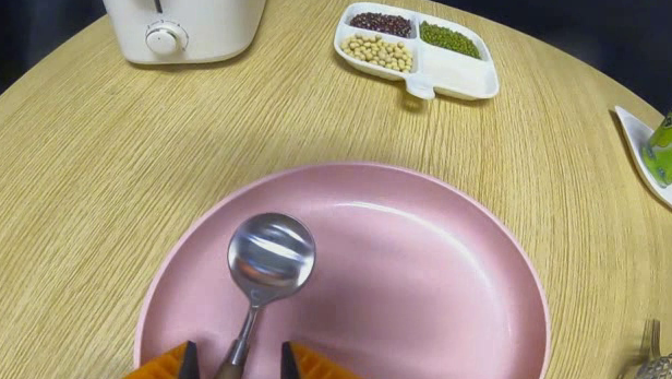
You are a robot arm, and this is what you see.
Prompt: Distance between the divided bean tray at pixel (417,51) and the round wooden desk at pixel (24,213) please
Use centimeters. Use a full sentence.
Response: The Euclidean distance from the divided bean tray at pixel (417,51) to the round wooden desk at pixel (24,213) measures 38.0 cm.

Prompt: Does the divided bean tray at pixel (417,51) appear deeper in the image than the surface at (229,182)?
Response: yes

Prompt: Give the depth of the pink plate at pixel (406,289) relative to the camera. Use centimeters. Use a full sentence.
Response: The z-distance from the camera to the pink plate at pixel (406,289) is 19.1 cm.

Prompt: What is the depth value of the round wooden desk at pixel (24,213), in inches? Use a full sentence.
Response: In this image, the depth of the round wooden desk at pixel (24,213) is roughly 7.4 in.

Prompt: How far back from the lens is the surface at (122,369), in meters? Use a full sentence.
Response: From the lens, the surface at (122,369) is about 0.142 m away.

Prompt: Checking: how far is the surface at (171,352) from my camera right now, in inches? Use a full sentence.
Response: From the lens, the surface at (171,352) is about 4.7 in away.

